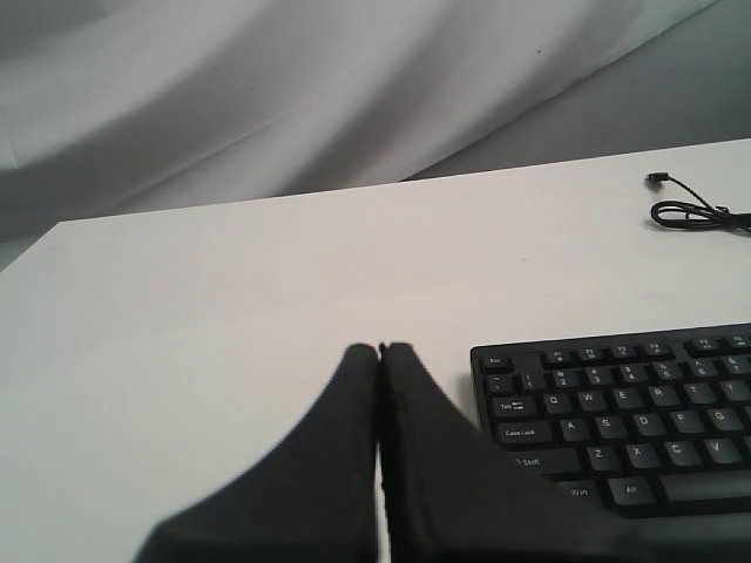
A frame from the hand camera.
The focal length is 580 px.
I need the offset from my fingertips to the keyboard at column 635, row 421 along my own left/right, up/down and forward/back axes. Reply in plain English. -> Should be 13.7 centimeters to the right, 11.9 centimeters down and 15.7 centimeters forward.
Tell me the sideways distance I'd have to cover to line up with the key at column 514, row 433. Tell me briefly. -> Estimate: 7.4 centimeters to the right.
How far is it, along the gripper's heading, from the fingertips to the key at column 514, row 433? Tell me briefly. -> 15.7 centimeters or so.
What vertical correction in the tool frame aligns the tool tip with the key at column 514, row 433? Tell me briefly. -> Roughly 12.6 centimeters down.
